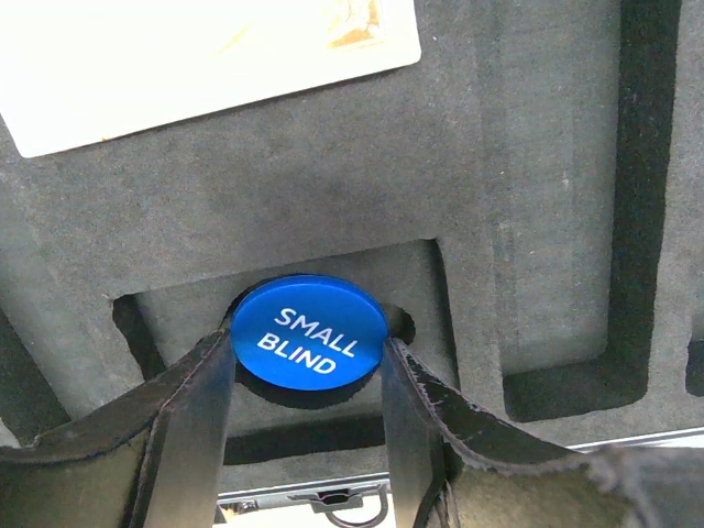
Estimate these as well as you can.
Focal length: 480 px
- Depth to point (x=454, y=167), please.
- 112 mm
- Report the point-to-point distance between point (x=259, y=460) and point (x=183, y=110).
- 114 mm
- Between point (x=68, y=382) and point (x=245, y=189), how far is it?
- 114 mm
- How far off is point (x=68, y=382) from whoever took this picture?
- 169 mm
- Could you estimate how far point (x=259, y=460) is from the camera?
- 157 mm
